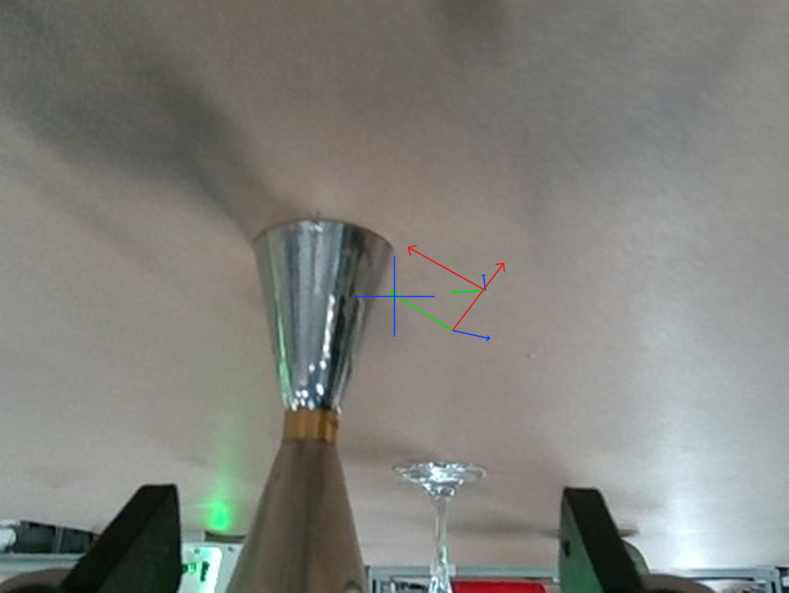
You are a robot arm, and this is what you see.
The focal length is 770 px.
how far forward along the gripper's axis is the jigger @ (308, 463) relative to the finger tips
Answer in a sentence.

Only counting the approach direction, the jigger @ (308, 463) is forward of the fingertip plane by 0.029 m.

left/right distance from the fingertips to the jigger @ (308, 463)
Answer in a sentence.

The lateral shift required before the jaws line up with the jigger @ (308, 463) is 0.017 m left.

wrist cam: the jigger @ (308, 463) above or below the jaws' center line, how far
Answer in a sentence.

Seen from the wrist camera, the jigger @ (308, 463) sits off the gripper axis vertically, at 0.007 m up.

